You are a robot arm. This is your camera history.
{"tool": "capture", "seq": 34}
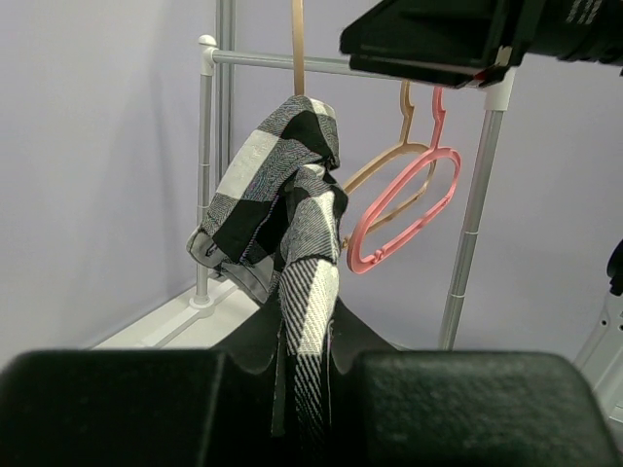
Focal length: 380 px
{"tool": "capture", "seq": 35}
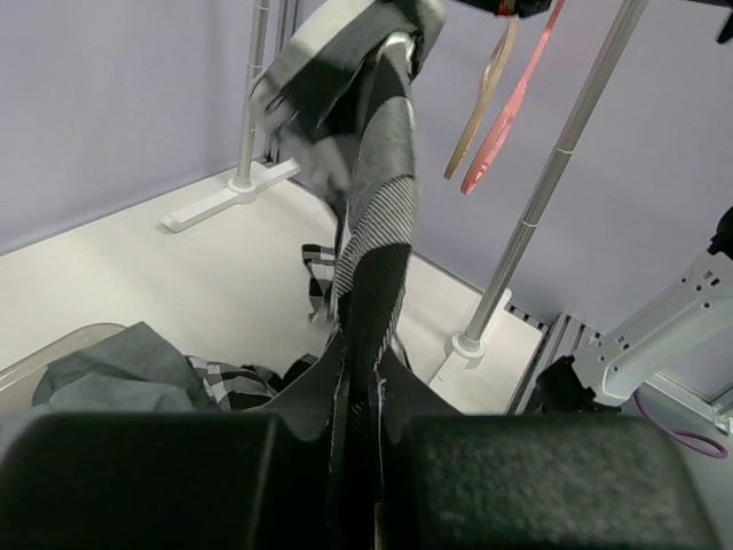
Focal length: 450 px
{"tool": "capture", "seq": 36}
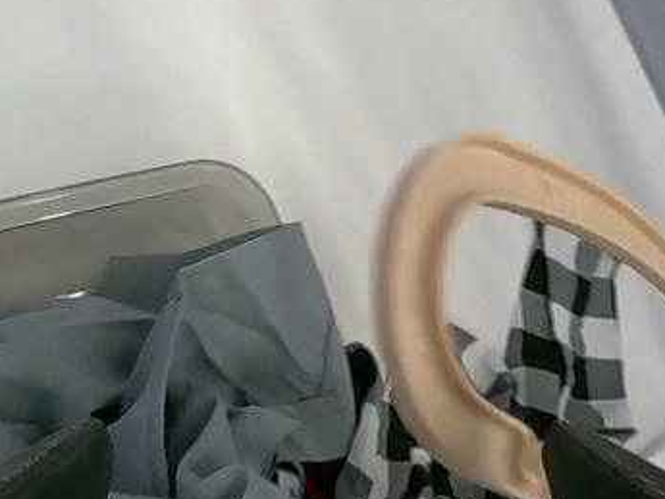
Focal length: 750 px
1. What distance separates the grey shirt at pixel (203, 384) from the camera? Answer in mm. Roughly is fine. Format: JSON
{"answer_mm": 380}
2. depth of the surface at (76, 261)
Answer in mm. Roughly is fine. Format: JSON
{"answer_mm": 484}
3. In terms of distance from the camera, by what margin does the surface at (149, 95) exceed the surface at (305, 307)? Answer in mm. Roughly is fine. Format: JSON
{"answer_mm": 127}
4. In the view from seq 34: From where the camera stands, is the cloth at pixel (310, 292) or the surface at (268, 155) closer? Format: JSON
{"answer": "cloth at pixel (310, 292)"}
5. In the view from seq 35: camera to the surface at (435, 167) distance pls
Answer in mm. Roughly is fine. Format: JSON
{"answer_mm": 857}
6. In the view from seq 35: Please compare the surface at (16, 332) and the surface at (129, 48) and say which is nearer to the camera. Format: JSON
{"answer": "surface at (16, 332)"}
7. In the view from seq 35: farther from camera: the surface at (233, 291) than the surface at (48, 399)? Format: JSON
{"answer": true}
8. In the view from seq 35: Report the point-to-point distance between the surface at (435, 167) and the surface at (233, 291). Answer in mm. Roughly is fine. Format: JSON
{"answer_mm": 443}
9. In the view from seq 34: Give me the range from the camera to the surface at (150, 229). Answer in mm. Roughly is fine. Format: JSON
{"answer_mm": 810}
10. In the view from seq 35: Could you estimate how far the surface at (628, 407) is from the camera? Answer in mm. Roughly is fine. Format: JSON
{"answer_mm": 719}
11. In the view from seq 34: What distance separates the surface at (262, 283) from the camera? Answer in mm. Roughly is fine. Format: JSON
{"answer_mm": 198}
